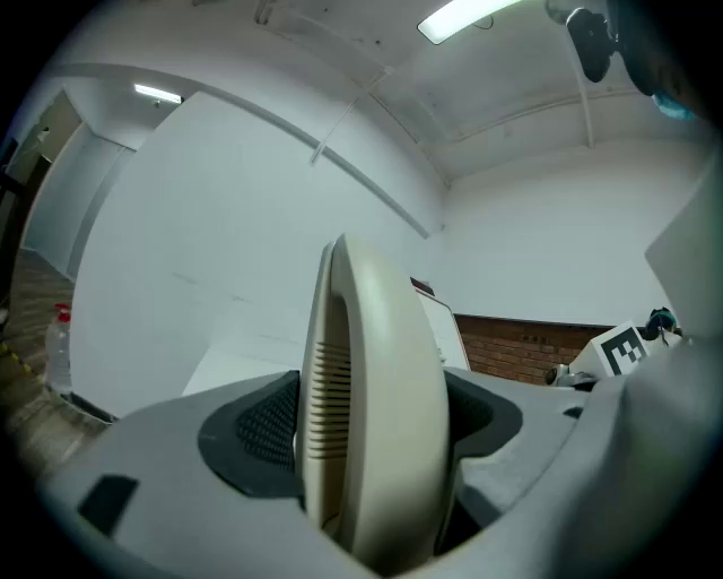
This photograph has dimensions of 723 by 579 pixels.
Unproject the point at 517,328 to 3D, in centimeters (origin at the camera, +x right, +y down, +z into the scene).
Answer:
(119.7, 30.9, 102.9)

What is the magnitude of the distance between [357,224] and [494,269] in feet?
3.88

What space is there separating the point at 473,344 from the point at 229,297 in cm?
177.6

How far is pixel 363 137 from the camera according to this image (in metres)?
1.14

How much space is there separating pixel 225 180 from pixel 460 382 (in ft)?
3.93

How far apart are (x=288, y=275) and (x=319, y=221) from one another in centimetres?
39.7

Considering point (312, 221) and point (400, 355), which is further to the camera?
point (312, 221)

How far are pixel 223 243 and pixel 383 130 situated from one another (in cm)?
166.0

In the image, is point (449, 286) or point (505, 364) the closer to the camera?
point (505, 364)

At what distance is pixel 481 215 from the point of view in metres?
1.43

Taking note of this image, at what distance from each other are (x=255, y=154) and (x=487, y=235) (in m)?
1.92

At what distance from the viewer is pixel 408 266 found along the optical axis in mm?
1527

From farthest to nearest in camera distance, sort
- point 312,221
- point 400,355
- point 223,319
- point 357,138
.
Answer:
point 357,138 > point 312,221 > point 223,319 > point 400,355

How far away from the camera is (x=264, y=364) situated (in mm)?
838

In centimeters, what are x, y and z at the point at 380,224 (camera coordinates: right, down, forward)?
(14.1, -51.9, 132.3)

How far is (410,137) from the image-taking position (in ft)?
4.87

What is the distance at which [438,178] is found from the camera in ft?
5.83

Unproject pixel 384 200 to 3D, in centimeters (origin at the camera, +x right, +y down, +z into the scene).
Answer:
(18.6, -74.9, 135.0)

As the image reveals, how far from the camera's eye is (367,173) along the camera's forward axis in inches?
46.20

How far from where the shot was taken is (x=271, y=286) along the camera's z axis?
2.863ft

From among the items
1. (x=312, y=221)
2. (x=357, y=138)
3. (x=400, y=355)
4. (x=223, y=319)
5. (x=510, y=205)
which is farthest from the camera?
(x=510, y=205)

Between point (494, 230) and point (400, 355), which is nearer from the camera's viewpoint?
point (400, 355)

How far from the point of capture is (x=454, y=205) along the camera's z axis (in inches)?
67.58
